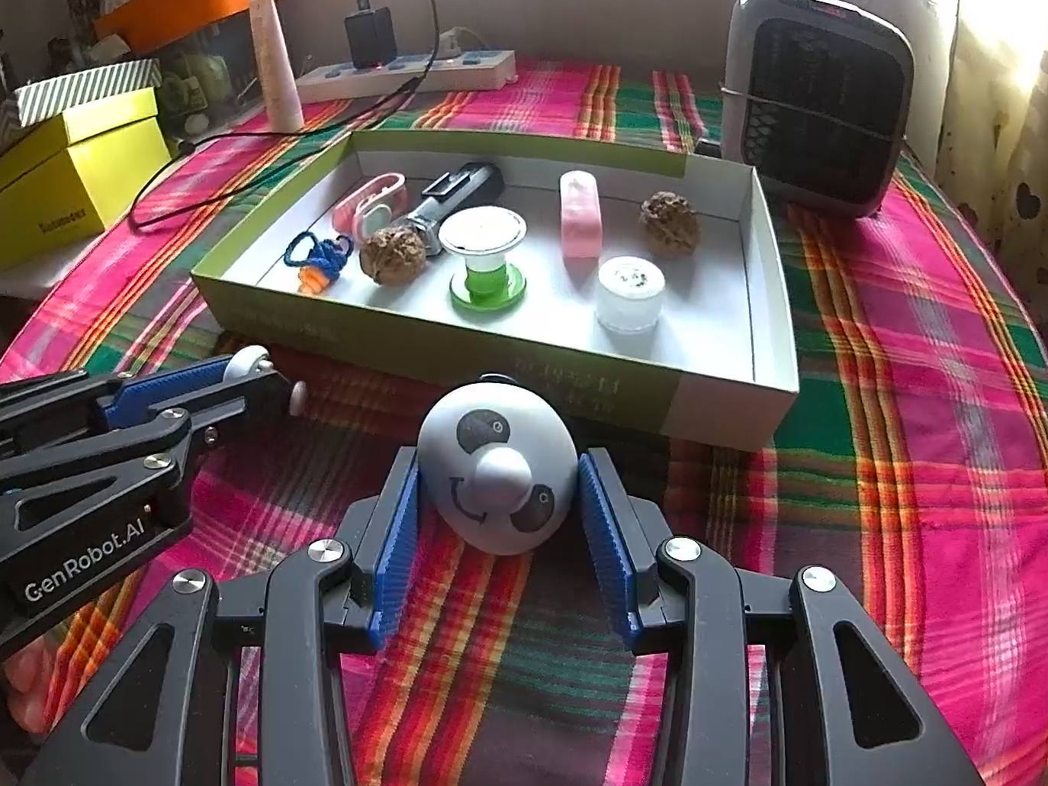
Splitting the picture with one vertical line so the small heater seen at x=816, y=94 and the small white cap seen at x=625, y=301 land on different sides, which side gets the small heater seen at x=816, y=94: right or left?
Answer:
right
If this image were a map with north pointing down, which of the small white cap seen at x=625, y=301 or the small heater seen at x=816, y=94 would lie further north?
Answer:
the small white cap
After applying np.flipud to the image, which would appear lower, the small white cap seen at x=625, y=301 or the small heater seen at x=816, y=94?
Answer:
the small heater
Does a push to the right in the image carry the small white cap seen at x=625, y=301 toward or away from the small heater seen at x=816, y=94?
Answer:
toward
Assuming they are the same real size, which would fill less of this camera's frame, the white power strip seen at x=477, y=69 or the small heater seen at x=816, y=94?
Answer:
the white power strip
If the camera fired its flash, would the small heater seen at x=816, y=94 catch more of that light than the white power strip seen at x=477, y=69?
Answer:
yes
